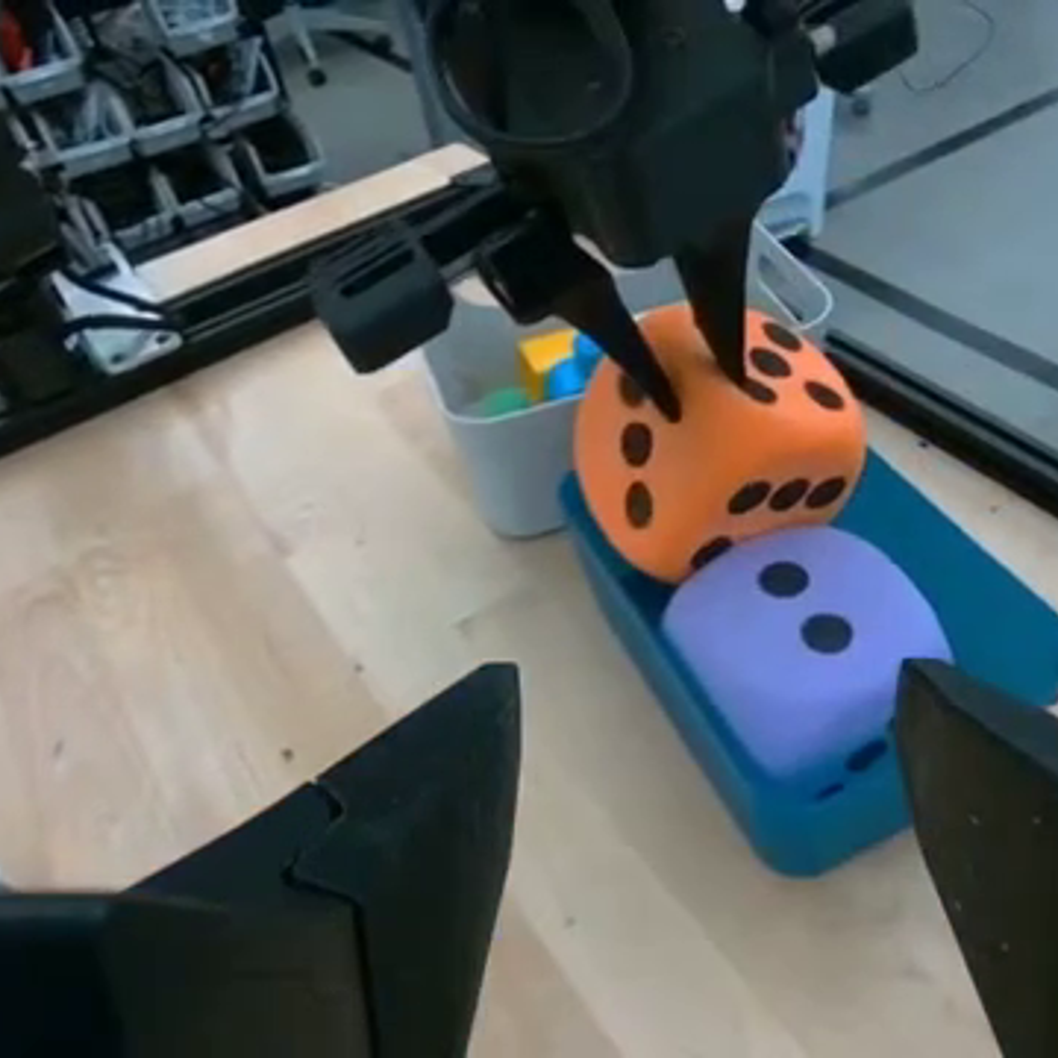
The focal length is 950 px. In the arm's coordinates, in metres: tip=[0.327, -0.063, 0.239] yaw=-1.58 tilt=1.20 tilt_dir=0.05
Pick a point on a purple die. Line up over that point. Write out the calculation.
Purple die: pixel (800, 636)
Going straight down, the gripper lands: below the picture
Gap right in the picture ≈ 0.027 m
Gap up in the picture ≈ 0.138 m
Picture right, in the arm's axes = (cos(yaw), sin(yaw)) = (cos(-1.58), sin(-1.58)) = (-0.009, -1.000)
Picture up, in the arm's axes = (-sin(yaw), cos(yaw)) = (1.000, -0.009)
Move = gap right × picture right + gap up × picture up = 0.027 × (-0.009, -1.000) + 0.138 × (1.000, -0.009) = (0.138, -0.028) m
Target = tip + move = (0.327, -0.063) + (0.138, -0.028) = (0.465, -0.091) m
Length of the move = √(0.138² + (-0.028)²) = 0.141 m
Lined up to begin with (within 0.02 m)? 0.141 ≥ 0.02, so no
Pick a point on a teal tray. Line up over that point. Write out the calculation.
Teal tray: pixel (980, 601)
Going straight down, the gripper lands: below the picture
Gap right in the picture ≈ 0.092 m
Gap up in the picture ≈ 0.165 m
Picture right, in the arm's axes = (cos(yaw), sin(yaw)) = (cos(-1.58), sin(-1.58)) = (-0.009, -1.000)
Picture up, in the arm's axes = (-sin(yaw), cos(yaw)) = (1.000, -0.009)
Move = gap right × picture right + gap up × picture up = 0.092 × (-0.009, -1.000) + 0.165 × (1.000, -0.009) = (0.164, -0.093) m
Target = tip + move = (0.327, -0.063) + (0.164, -0.093) = (0.491, -0.156) m
Length of the move = √(0.164² + (-0.093)²) = 0.189 m
Lined up to begin with (within 0.02 m)? 0.189 ≥ 0.02, so no
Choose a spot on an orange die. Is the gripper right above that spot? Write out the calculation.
Orange die: pixel (718, 442)
Going straight down, the gripper lands: below the picture
Gap right in the picture ≈ 0.007 m
Gap up in the picture ≈ 0.179 m
Picture right, in the arm's axes = (cos(yaw), sin(yaw)) = (cos(-1.58), sin(-1.58)) = (-0.009, -1.000)
Picture up, in the arm's axes = (-sin(yaw), cos(yaw)) = (1.000, -0.009)
Move = gap right × picture right + gap up × picture up = 0.007 × (-0.009, -1.000) + 0.179 × (1.000, -0.009) = (0.179, -0.009) m
Target = tip + move = (0.327, -0.063) + (0.179, -0.009) = (0.506, -0.072) m
Length of the move = √(0.179² + (-0.009)²) = 0.179 m
Lined up (within 0.02 m)? 0.179 ≥ 0.02, so no
